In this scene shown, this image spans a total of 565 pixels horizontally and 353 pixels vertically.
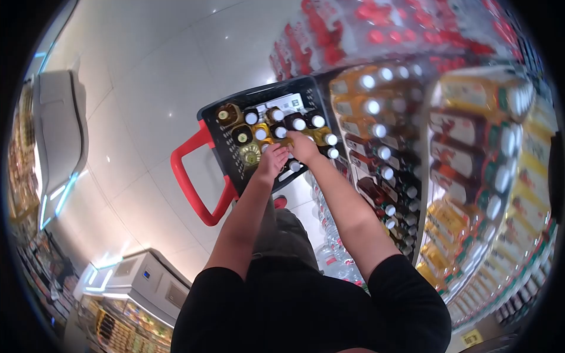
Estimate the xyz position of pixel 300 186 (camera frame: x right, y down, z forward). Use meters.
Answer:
(0.129, 0.070, 1.337)

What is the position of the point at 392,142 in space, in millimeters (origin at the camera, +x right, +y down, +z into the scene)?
(398, -126, 567)

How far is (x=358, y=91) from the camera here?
495mm

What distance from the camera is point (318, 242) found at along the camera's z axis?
5.347 feet

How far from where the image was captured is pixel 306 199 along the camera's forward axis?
1.403 m

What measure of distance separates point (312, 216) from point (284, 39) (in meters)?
1.277

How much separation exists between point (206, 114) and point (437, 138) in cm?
65.6

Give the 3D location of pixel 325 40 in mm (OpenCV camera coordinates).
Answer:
(115, -369, 381)

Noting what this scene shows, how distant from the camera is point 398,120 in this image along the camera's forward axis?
49.2 centimetres

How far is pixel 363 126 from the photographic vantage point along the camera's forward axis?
545mm

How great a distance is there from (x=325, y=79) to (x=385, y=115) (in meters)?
0.454

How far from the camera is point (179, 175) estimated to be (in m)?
0.356

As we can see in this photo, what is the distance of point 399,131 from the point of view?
50.9 centimetres

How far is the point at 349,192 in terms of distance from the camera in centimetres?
36.5

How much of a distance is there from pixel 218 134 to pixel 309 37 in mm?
457

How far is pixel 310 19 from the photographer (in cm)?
37.8
